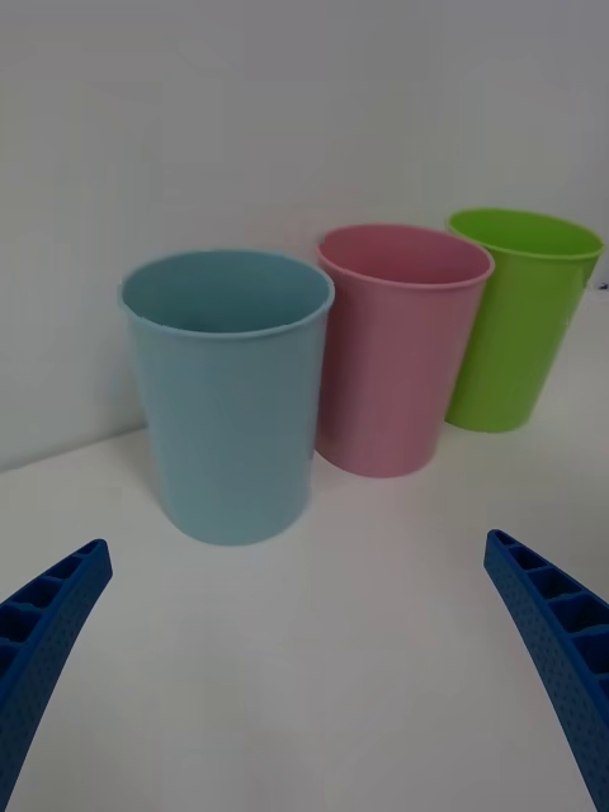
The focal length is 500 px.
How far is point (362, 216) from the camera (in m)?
0.577
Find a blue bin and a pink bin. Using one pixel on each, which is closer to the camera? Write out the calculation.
Blue bin: at (229, 373), depth ≈ 33.6 cm
Pink bin: at (400, 322), depth ≈ 41.9 cm
Compare the depths: 33.6 < 41.9
Answer: blue bin
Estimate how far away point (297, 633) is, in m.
0.388
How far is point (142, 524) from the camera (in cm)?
47.0
